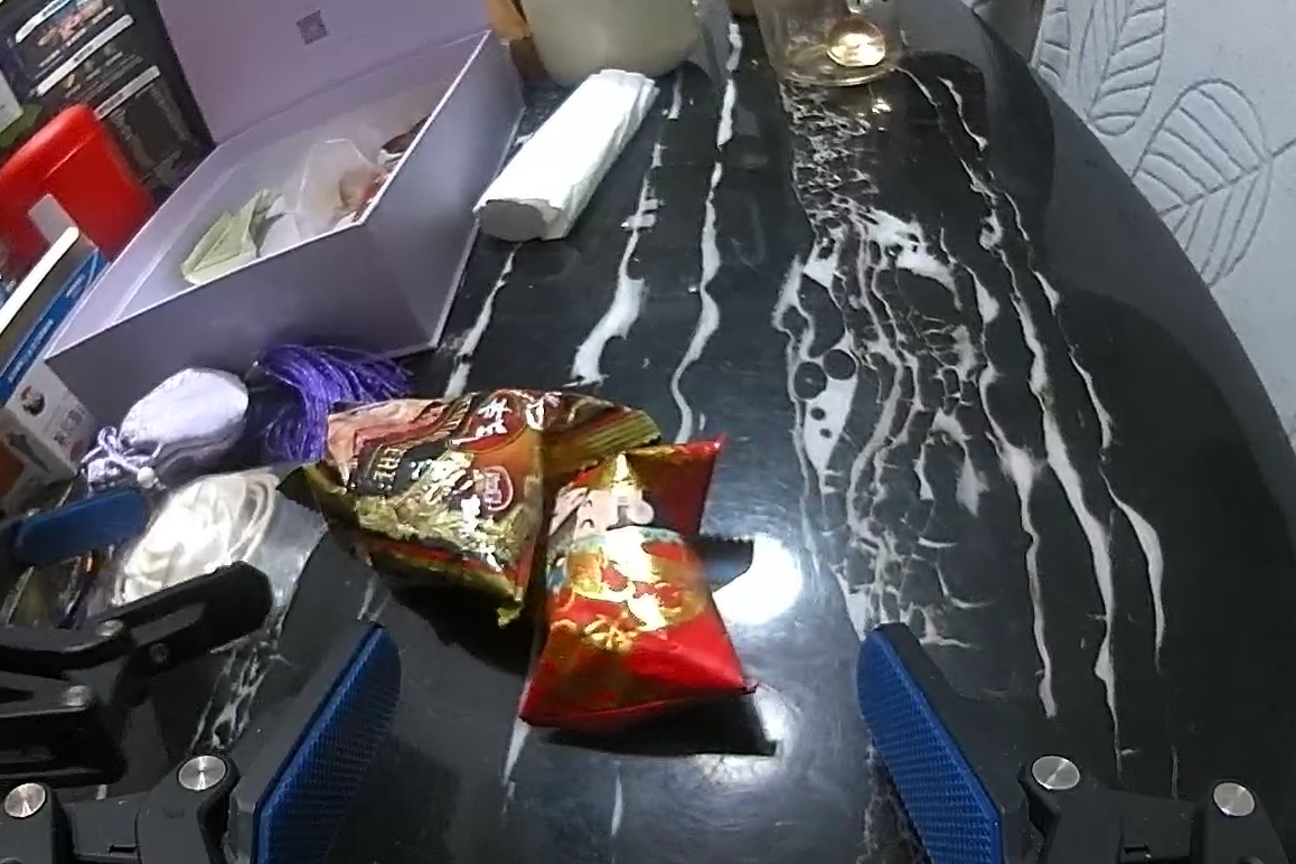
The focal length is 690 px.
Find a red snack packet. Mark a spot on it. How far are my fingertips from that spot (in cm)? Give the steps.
Where the fingertips would meet: pixel (633, 628), depth ≈ 12.9 cm
Red snack packet: pixel (639, 641), depth ≈ 11.9 cm
Forward = object depth − fingertip depth = 11.9 − 12.9 = -1.0 cm
Right of the fingertips ≈ 0.1 cm
Down from the fingertips ≈ 0.0 cm
Straight-line distance = √(forward² + right² + down²) = √((-1.0)² + 0.1² + 0.0²) = 1.0 cm
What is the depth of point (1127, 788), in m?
0.10
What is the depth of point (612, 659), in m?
0.12
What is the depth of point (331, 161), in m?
0.34
